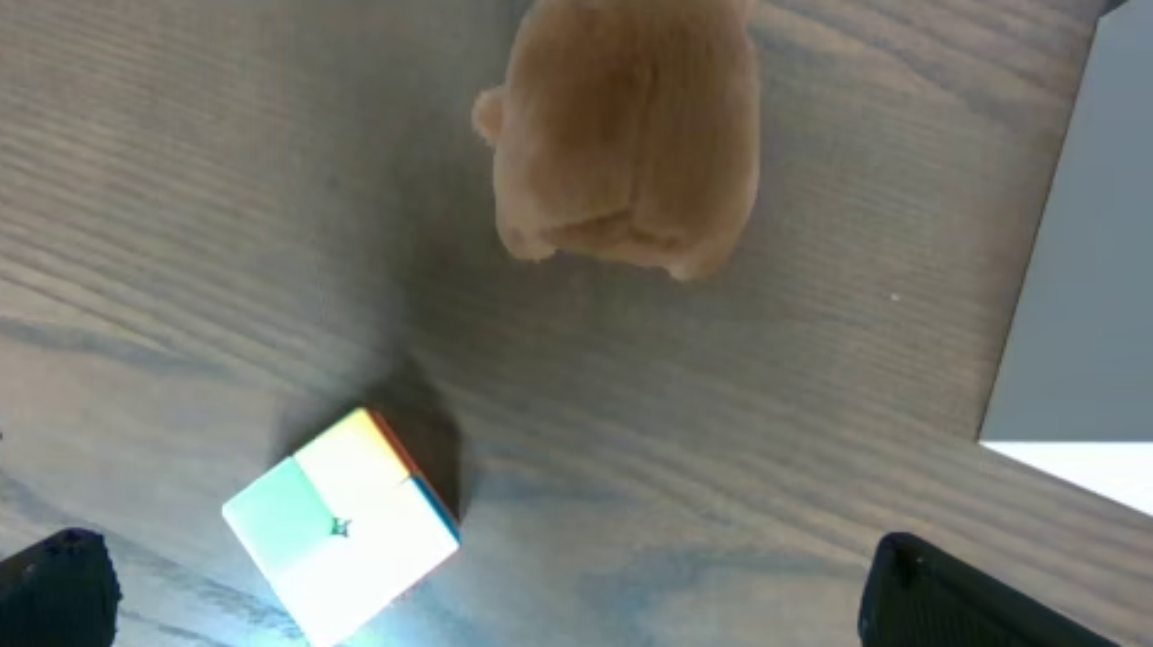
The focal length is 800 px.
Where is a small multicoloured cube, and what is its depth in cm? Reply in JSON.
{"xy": [343, 526], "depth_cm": 22.3}
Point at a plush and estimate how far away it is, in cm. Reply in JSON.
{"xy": [614, 123], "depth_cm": 22.5}
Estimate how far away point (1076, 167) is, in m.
0.291
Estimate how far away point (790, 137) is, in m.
0.305
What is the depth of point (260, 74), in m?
0.303
